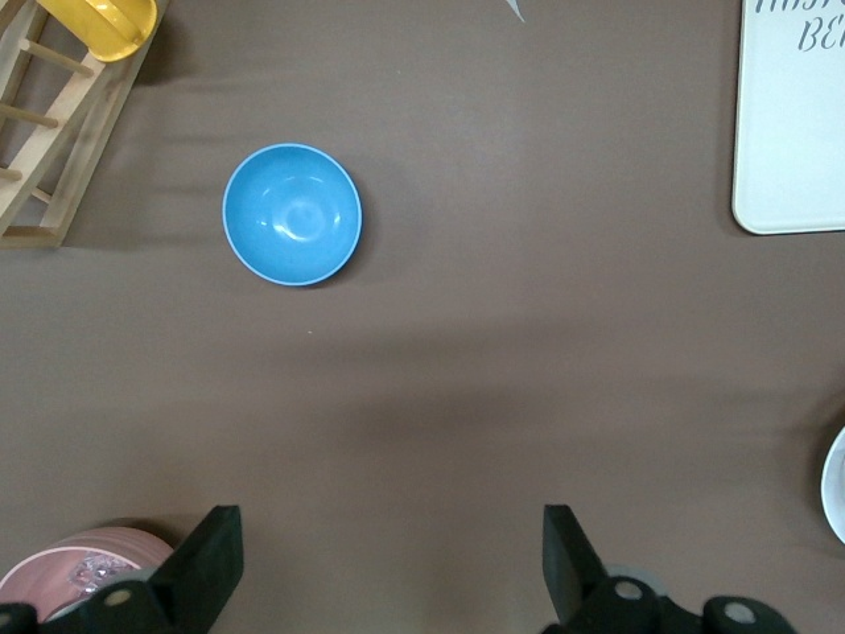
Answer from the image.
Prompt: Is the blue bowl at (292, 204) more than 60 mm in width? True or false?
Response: true

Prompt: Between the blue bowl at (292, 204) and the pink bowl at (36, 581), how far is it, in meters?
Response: It's about 0.511 m.

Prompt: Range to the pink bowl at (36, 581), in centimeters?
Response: I'd say 56.9 cm.

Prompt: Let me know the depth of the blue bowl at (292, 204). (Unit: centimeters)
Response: The camera is 52.6 cm from the blue bowl at (292, 204).

